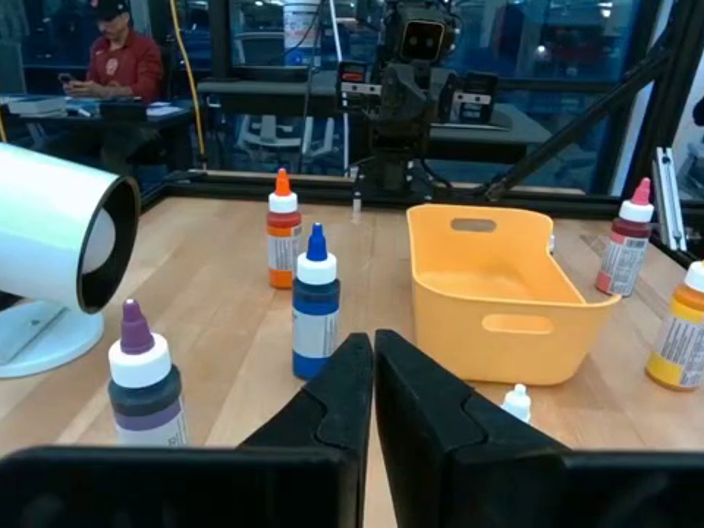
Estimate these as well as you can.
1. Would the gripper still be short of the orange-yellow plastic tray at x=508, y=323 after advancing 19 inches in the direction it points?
Nope.
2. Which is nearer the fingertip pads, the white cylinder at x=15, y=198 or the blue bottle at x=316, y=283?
blue bottle
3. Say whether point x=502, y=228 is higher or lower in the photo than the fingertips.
Higher.
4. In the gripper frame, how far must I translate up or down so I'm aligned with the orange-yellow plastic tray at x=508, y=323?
Down: 3.9 inches.
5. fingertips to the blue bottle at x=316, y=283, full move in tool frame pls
Left: 0.8 inches; down: 2.6 inches; forward: 8.1 inches.
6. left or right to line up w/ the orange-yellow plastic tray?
right
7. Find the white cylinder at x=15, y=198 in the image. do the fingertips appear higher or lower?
Lower.
